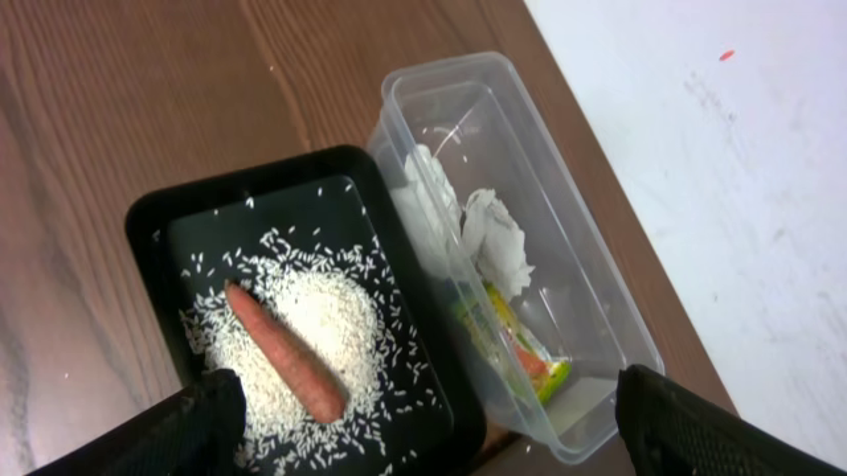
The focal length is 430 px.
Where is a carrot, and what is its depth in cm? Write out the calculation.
Position in the image: (307, 377)
Opposite edges: (233, 283), (339, 418)
Size in the image = sqrt((339 - 233)**2 + (418 - 283)**2) = 172 px
True size ~ 12.8 cm
Distance = focal length * true size / size in the image = 430 * 12.8 / 172 = 32.0 cm
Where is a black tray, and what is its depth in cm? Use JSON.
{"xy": [189, 218], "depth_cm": 33.1}
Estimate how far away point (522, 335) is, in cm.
40.3
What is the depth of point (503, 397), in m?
0.343
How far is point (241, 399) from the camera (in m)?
0.096
